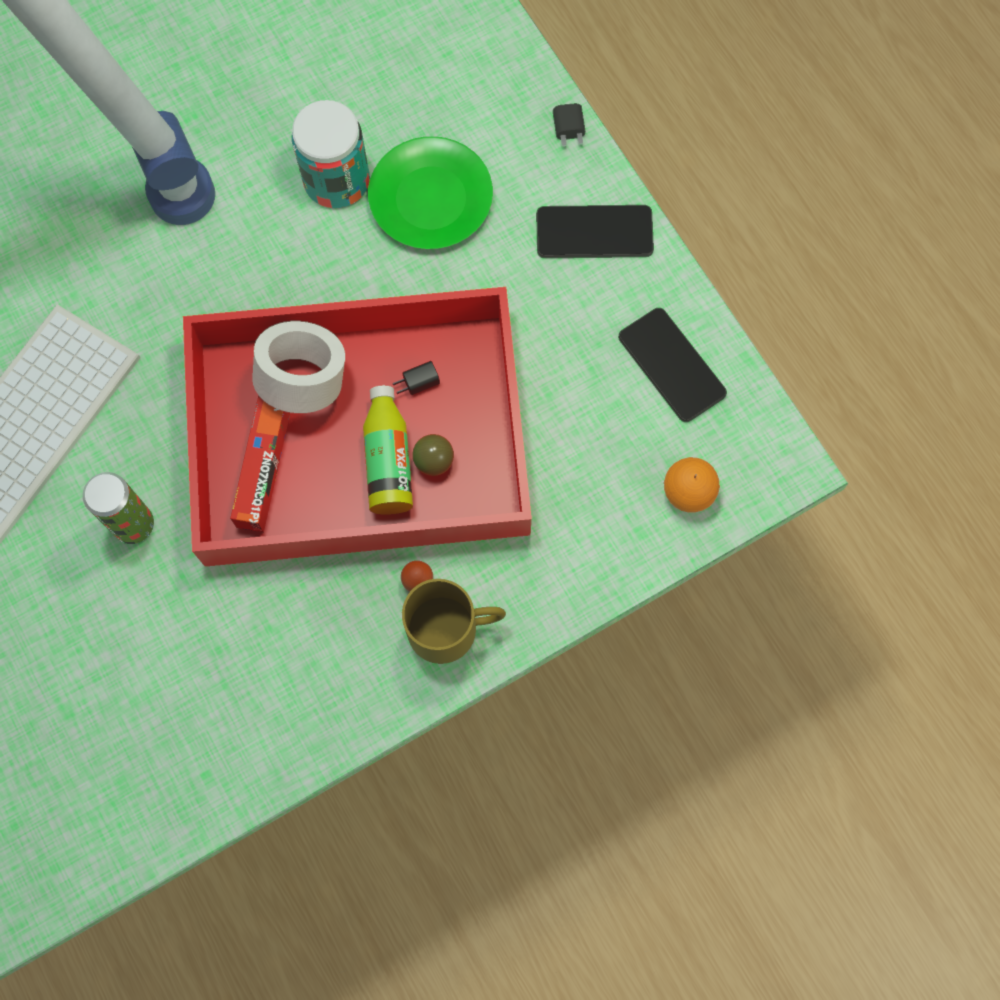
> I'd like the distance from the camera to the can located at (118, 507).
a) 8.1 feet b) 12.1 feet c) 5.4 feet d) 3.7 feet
c
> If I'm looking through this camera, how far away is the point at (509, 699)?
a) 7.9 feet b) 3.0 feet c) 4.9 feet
a
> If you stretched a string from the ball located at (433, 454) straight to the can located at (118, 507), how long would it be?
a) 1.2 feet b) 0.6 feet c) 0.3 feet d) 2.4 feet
a
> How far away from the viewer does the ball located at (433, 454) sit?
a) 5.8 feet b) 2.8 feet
a
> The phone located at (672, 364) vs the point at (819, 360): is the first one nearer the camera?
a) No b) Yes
b
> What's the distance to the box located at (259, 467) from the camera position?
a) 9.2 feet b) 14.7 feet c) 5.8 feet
c
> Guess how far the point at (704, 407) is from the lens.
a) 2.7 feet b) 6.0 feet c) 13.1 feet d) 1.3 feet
b
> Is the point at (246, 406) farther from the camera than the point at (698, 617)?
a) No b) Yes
a
